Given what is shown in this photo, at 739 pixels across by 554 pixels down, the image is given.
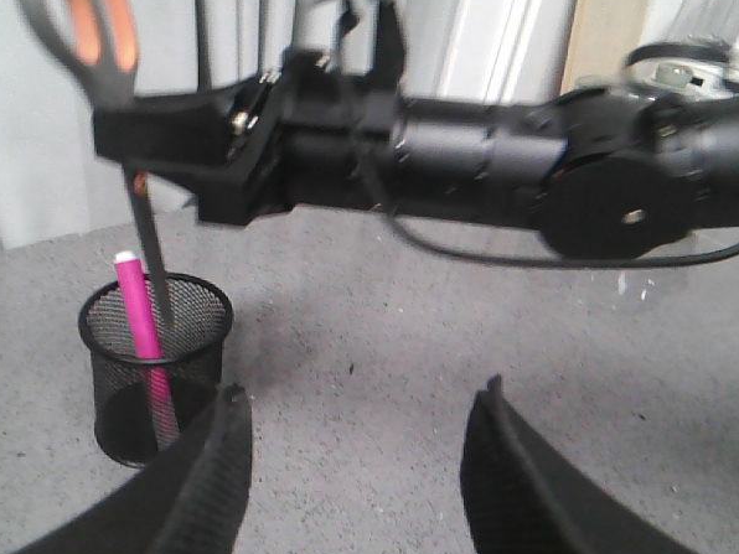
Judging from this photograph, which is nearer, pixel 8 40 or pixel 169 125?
pixel 169 125

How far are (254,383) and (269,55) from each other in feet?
1.269

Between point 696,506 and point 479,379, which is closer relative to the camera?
point 696,506

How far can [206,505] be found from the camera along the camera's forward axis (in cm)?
8.3

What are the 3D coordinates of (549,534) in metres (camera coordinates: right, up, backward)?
(0.021, -0.031, -0.074)

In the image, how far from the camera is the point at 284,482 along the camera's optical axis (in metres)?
0.405

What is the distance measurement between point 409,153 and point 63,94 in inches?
15.16

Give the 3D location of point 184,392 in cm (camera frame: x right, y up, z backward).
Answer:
(-11.0, -6.8, -36.4)

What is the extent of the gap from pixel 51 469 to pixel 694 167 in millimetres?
389

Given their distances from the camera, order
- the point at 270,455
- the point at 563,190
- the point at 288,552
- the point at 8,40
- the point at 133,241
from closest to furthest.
the point at 563,190 → the point at 288,552 → the point at 270,455 → the point at 8,40 → the point at 133,241

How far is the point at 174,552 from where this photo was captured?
68 millimetres

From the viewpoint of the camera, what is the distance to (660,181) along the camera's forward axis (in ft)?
0.778

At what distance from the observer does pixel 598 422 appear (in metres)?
0.506

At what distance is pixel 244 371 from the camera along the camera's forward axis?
48.2 centimetres

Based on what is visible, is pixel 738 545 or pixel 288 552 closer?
pixel 288 552

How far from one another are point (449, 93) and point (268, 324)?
556 mm

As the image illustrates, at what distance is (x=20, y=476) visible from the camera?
376 mm

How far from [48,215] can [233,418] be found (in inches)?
21.57

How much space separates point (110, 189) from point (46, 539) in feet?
1.888

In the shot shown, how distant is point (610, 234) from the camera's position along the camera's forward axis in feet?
0.830

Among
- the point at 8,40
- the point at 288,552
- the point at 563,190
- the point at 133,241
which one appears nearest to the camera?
the point at 563,190

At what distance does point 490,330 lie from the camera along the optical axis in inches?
22.93

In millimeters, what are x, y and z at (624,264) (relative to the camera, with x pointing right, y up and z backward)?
(106, 5, -258)
